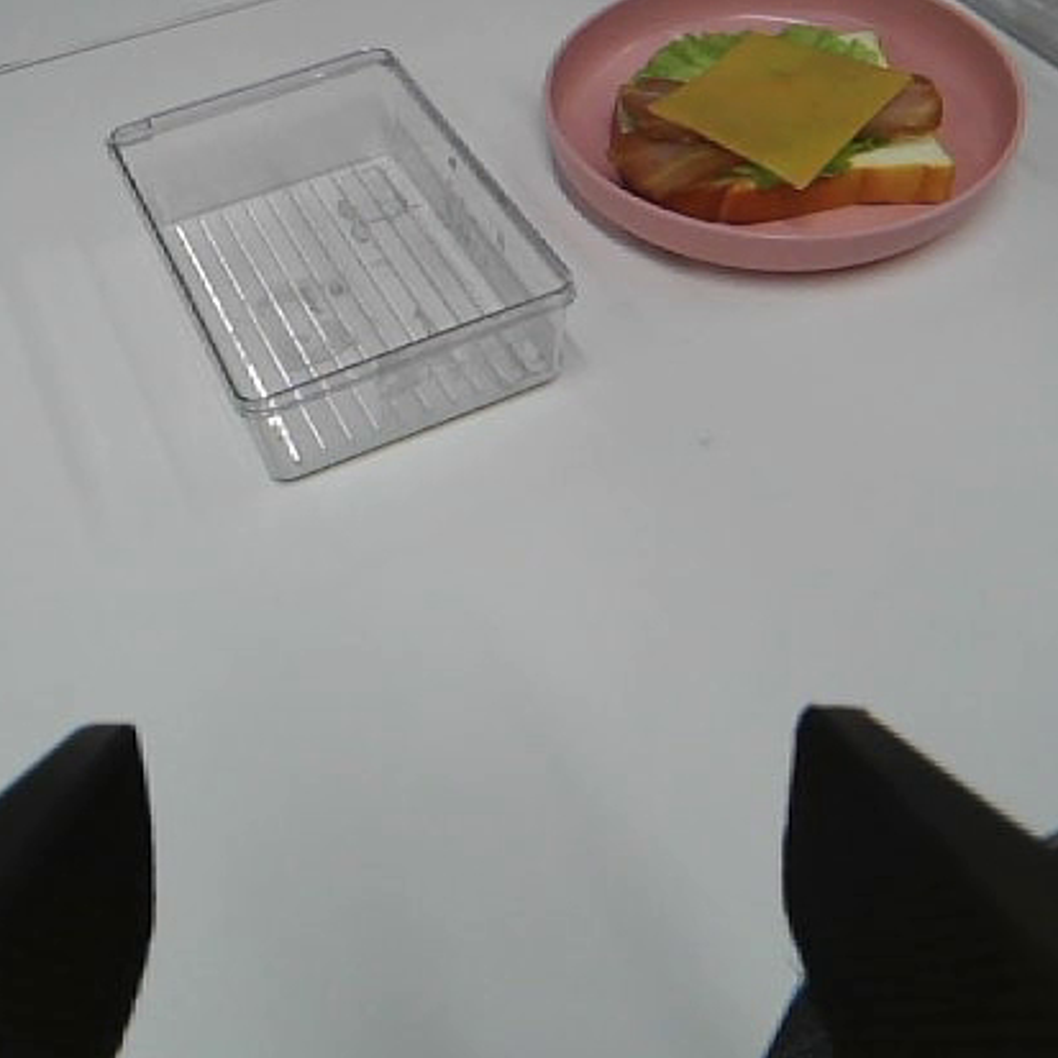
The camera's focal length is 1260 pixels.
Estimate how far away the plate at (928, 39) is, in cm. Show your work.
Actual span ≈ 20.4 cm
Opposite edges: (546, 119), (1020, 119)
Span in the image = 1020 − 546 = 474 px
Depth = focal length × actual span ÷ span in the image = 1260 × 20.4 ÷ 474 = 54.2 cm
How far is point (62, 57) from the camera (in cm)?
68.2
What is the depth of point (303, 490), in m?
0.473
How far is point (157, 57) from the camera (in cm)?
67.6
